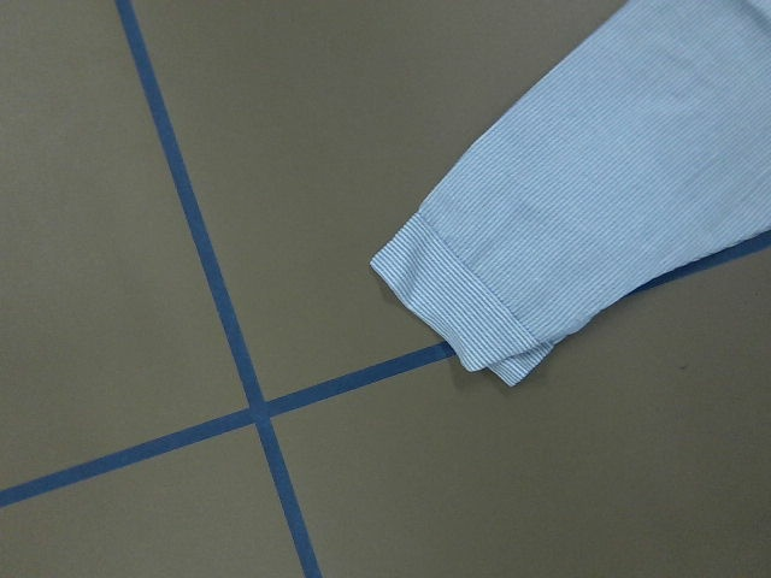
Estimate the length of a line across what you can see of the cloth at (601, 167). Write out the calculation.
Actual span: about 14.1 cm
Edges: (531, 89), (686, 263)
Span in pixels = sqrt((686 - 531)^2 + (263 - 89)^2) = 233 px
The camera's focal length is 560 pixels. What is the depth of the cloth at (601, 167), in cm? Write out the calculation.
Depth = focal length * actual span / span in pixels = 560 * 14.1 / 233 = 33.9 cm
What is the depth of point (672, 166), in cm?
33.8
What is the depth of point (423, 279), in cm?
34.3
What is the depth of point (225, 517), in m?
0.347
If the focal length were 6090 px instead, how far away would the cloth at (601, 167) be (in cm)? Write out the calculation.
Depth = focal length * actual span / span in pixels = 6090 * 14.1 / 233 = 368.5 cm
